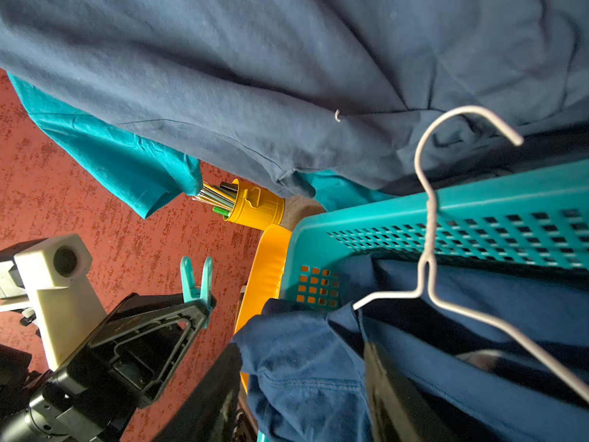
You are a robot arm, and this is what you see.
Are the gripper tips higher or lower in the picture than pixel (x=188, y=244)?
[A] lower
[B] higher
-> A
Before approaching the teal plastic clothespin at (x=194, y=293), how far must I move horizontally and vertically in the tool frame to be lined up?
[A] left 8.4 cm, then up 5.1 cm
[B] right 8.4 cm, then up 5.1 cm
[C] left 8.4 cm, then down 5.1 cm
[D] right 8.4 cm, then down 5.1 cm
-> C
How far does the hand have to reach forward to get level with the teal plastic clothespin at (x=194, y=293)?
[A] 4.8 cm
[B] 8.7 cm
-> B
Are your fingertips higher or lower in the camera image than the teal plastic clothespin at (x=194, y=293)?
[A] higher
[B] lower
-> B
